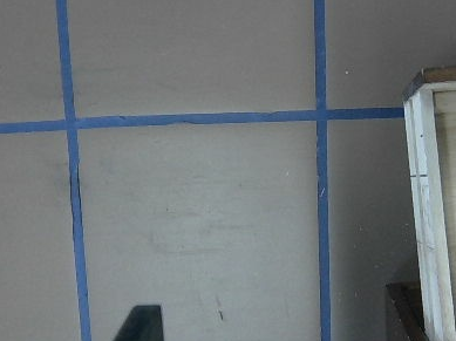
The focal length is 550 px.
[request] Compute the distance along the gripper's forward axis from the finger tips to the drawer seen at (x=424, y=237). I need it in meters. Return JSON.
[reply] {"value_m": 0.213}
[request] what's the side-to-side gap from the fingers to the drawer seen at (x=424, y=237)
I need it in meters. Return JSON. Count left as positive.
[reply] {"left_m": -0.077}
